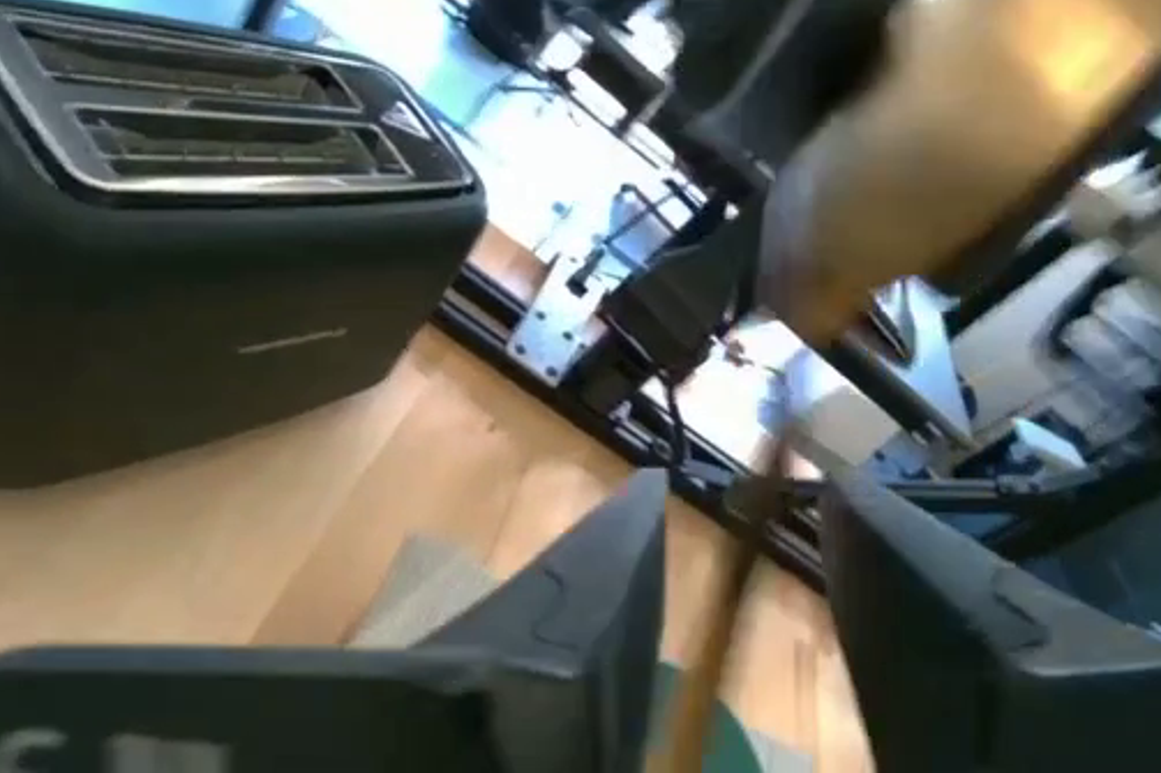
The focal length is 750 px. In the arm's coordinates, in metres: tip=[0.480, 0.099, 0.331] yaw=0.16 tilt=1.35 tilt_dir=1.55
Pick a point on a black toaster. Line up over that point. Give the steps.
Black toaster: pixel (181, 266)
Spot straight below the gripper: below the image
Offset right in the image ≈ -0.119 m
Offset up in the image ≈ 0.173 m
Image right, in the arm's axes = (cos(yaw), sin(yaw)) = (cos(0.16), sin(0.16)) = (0.987, 0.159)
Image up, in the arm's axes = (-sin(yaw), cos(yaw)) = (-0.159, 0.987)
Move = offset right × image right + offset up × image up = -0.119 × (0.987, 0.159) + 0.173 × (-0.159, 0.987) = (-0.145, 0.152) m
New position = tip + move = (0.480, 0.099) + (-0.145, 0.152) = (0.335, 0.251) m
Distance to move = √((-0.145)² + 0.152²) = 0.210 m
Lined up to begin with (within 0.02 m)? 0.210 ≥ 0.02, so no
